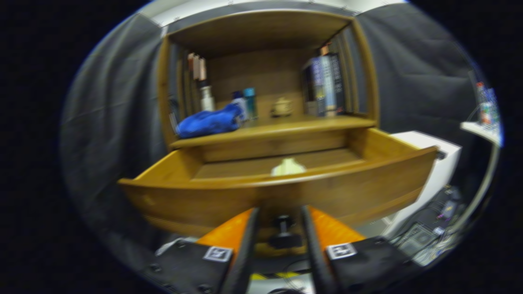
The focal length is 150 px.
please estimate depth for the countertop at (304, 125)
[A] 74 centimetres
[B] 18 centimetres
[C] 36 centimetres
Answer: C
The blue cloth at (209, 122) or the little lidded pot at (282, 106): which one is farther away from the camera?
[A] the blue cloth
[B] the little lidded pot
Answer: B
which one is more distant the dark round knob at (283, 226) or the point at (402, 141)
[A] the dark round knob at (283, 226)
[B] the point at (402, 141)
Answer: B
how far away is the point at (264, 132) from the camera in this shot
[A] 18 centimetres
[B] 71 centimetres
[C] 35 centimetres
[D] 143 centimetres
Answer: C
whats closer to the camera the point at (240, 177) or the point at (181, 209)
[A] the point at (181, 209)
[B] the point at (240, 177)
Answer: A
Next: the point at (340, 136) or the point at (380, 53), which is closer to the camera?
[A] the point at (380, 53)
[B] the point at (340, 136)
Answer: B
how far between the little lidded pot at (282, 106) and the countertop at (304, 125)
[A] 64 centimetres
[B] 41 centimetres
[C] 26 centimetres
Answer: C
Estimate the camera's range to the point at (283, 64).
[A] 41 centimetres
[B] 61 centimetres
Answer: B
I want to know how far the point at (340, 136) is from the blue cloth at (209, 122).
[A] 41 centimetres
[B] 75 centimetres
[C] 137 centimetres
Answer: A
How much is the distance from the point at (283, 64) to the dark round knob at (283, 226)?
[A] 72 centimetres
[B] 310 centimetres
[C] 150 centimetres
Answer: A
